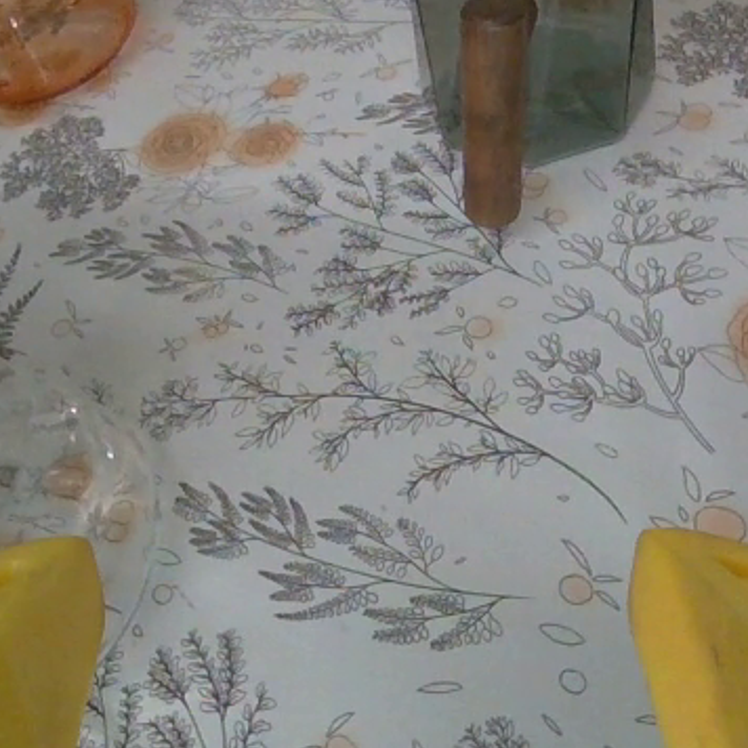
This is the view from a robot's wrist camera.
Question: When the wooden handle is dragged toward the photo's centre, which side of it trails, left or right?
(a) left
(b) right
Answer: b

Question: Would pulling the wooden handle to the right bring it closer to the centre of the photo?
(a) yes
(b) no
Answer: b

